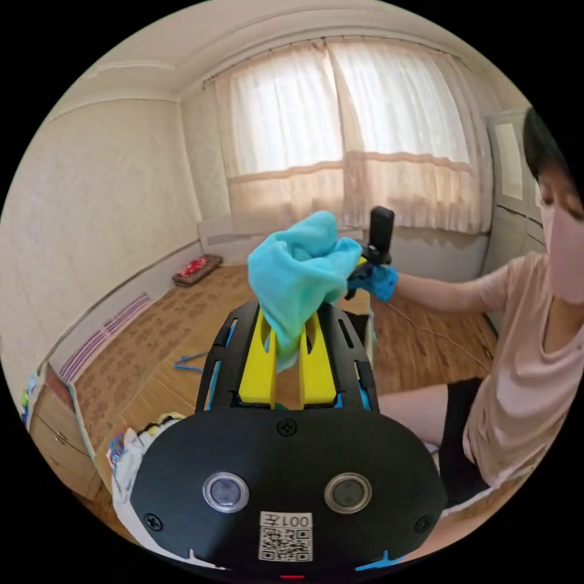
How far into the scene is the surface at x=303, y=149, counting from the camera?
1132 millimetres
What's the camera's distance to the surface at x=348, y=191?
1211 millimetres
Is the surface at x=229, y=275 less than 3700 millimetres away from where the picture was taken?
Yes
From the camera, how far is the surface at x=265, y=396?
61 millimetres
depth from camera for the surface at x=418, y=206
1098 millimetres
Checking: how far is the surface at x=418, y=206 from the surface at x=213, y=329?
1791 millimetres
